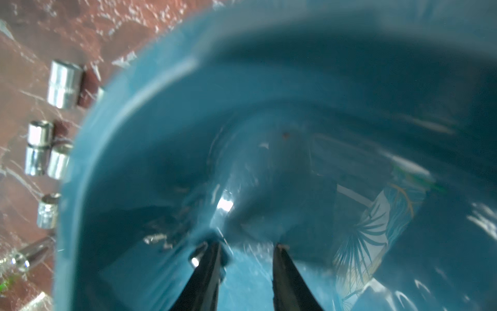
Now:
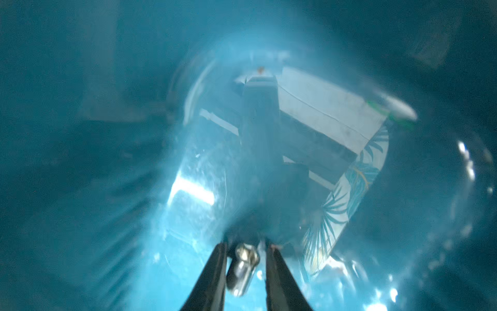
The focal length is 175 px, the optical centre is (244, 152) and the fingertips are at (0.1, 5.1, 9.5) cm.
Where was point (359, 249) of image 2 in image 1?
[406, 277]
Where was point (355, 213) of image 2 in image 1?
[394, 238]
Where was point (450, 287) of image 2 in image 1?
out of view
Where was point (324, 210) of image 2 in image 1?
[358, 229]
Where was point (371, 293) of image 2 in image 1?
out of view
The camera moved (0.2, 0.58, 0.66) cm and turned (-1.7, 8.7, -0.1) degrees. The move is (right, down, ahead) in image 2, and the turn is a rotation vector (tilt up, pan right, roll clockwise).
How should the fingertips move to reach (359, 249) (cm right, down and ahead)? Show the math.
In image 1: (406, 277)
Lens distortion: small
With the camera's turn undone = (406, 277) rotated by (1.7, -8.7, 0.1) degrees = (360, 256)
Shift in y = 256 - 249 = 7 px, too small to triangulate
Depth ≈ 9.1 cm
Right of the camera ≈ 6.1 cm
Down from the camera ≈ 4.7 cm
From the fingertips = (right, down, depth) - fingertips = (6.1, 4.7, 9.1) - (0.1, 5.1, 9.5) = (6.0, -0.4, -0.4) cm
Would the fingertips close on that exact spot? no
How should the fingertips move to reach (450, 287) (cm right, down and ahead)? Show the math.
In image 1: out of view, so can't triangulate
Depth ≈ 7.6 cm
Right of the camera ≈ 8.9 cm
Down from the camera ≈ 5.5 cm
From the fingertips = (right, down, depth) - fingertips = (8.9, 5.5, 7.6) - (0.1, 5.1, 9.5) = (8.8, 0.4, -1.9) cm
Would the fingertips close on that exact spot? no
